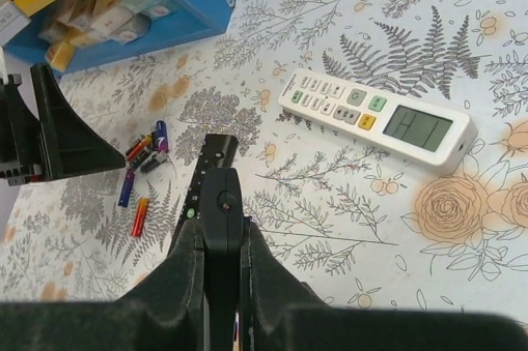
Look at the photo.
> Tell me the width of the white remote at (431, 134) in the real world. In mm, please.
36 millimeters.
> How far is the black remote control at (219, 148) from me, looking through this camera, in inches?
14.9 inches.
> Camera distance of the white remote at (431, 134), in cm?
24.3 centimeters.
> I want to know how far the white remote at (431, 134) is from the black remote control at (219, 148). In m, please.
0.188 meters.
